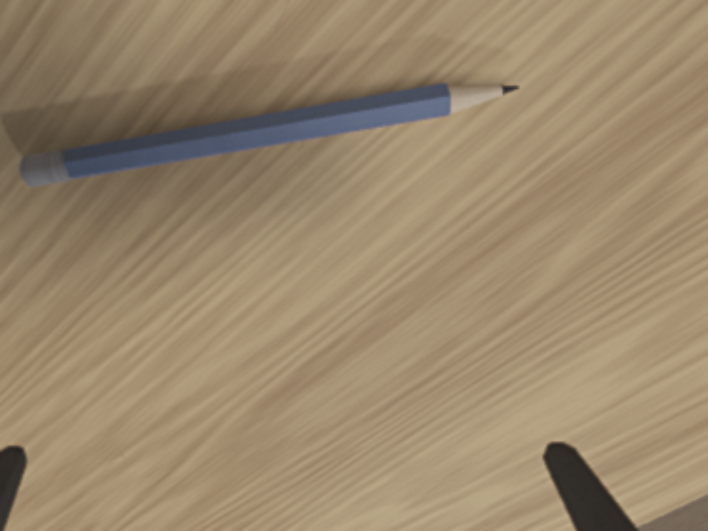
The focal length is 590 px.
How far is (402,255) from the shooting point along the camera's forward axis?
0.20 meters

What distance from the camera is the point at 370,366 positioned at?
0.22 m

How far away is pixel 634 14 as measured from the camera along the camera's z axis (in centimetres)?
16.3

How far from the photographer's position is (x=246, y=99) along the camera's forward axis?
160 mm

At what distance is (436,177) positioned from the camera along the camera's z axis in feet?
0.60

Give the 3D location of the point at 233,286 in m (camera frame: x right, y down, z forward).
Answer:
(-0.041, 0.007, 0.194)

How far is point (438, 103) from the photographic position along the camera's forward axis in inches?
6.28

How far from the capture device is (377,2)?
15.1cm

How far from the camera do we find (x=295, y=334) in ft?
0.68
